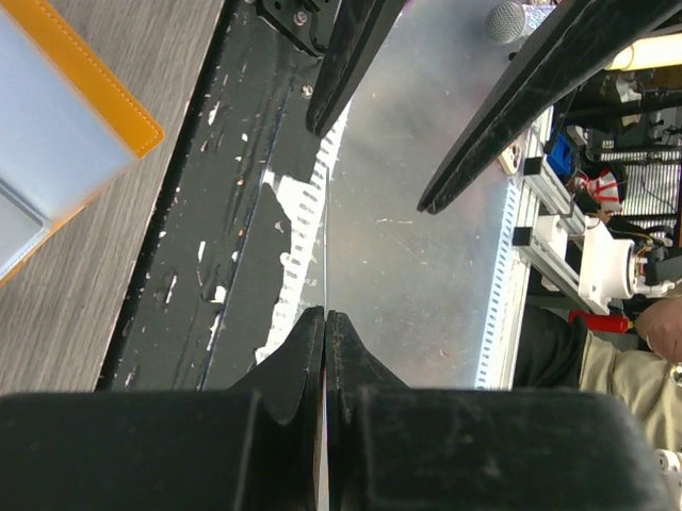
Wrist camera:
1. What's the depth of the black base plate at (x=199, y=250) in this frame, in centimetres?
30.7
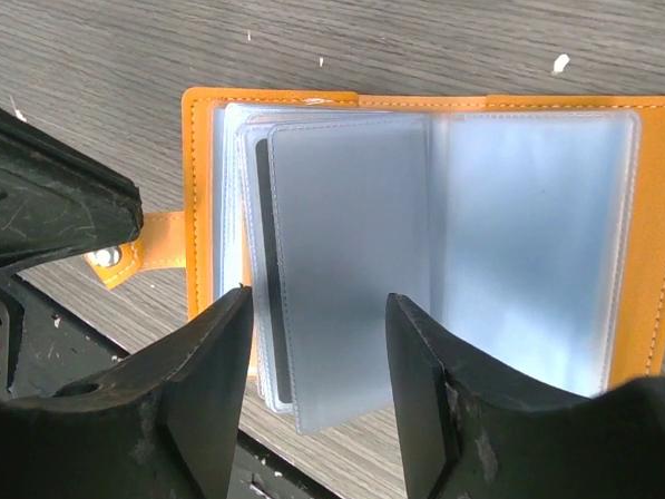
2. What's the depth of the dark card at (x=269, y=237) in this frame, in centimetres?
14.0
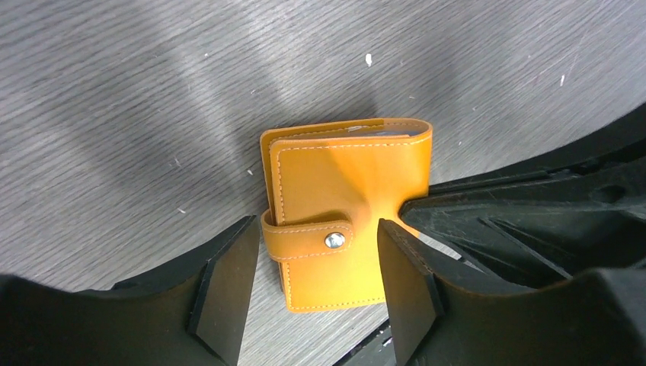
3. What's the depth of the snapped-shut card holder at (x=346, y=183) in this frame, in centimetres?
14.6
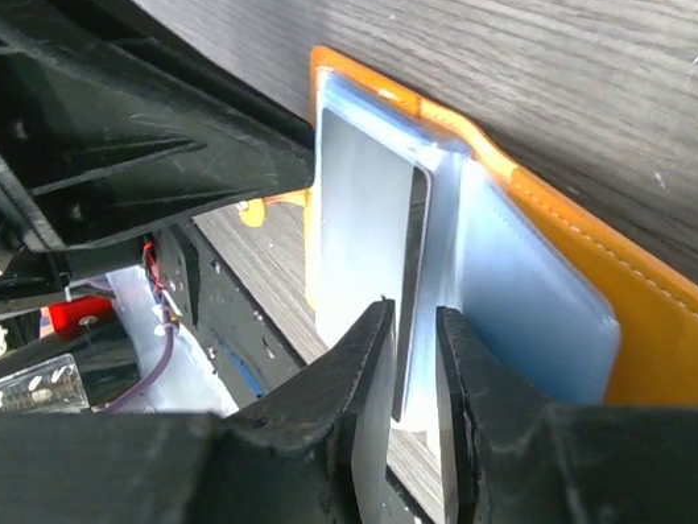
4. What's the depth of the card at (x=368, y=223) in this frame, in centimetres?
16.3
